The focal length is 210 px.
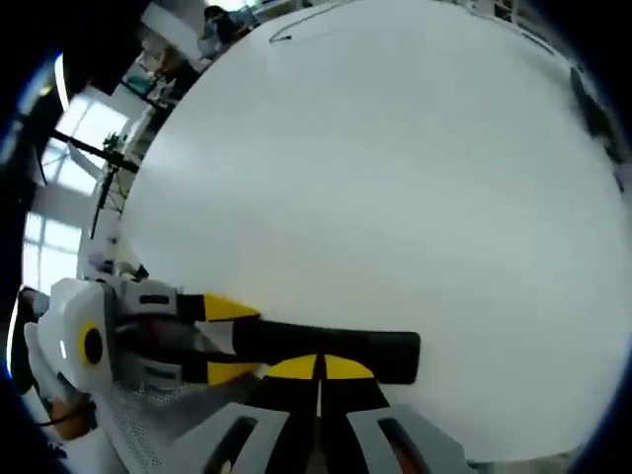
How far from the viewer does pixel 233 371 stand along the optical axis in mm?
140

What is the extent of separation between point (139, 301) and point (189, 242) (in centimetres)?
14.9

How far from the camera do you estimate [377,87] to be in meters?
0.18

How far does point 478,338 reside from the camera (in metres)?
0.11

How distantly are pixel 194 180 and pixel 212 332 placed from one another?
0.764 ft

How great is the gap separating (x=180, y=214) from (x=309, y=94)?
25.8cm

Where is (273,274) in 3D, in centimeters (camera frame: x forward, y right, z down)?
(18.4, -4.0, 1.6)

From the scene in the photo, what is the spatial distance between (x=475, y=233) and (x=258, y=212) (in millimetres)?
197

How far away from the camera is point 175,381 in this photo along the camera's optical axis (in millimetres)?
114

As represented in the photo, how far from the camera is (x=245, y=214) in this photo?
210 millimetres

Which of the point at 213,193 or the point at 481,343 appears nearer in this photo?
the point at 481,343

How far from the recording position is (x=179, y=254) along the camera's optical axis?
25.2 cm

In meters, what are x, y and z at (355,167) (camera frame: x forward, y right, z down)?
(0.171, 0.033, -0.078)

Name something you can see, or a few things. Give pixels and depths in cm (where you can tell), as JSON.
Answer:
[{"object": "thin cable", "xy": [297, 22]}, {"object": "remote control", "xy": [336, 346], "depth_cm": 13.0}]

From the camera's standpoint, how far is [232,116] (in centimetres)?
27.6

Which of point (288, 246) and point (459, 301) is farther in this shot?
point (288, 246)

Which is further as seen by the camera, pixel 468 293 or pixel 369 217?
pixel 369 217

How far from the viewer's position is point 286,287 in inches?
6.92
